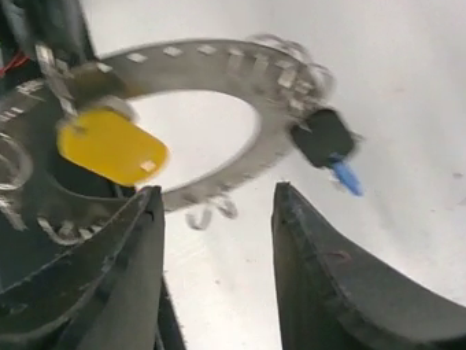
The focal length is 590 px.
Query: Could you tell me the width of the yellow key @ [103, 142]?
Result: 2.2 cm
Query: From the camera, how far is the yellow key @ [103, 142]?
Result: 19.0 cm
